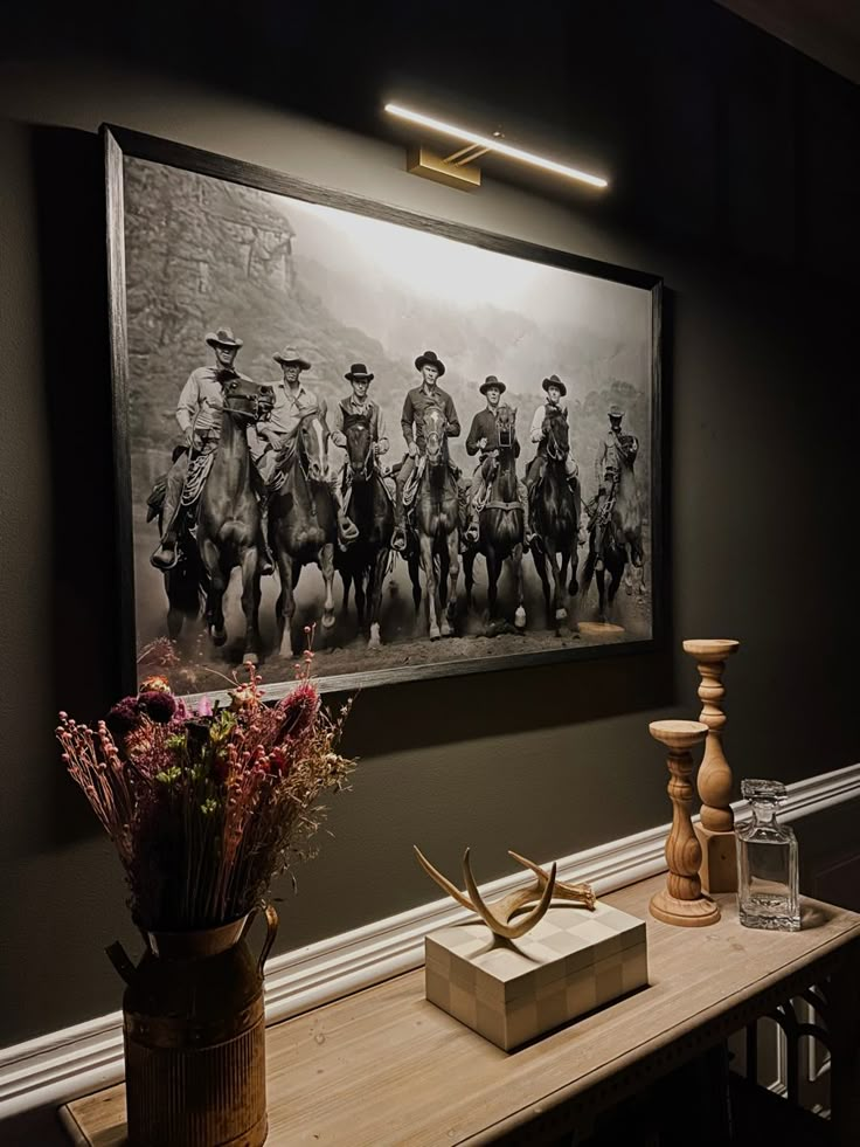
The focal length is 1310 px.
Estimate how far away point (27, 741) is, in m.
1.545
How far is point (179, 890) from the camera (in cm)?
139.1
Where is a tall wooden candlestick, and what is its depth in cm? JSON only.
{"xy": [714, 769], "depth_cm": 205.3}
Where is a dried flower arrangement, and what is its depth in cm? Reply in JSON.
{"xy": [207, 793], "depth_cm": 137.2}
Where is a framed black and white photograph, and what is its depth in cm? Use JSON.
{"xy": [369, 436], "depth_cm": 180.5}
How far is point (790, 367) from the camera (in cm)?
253.1
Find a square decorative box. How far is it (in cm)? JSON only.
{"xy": [534, 971], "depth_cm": 160.9}
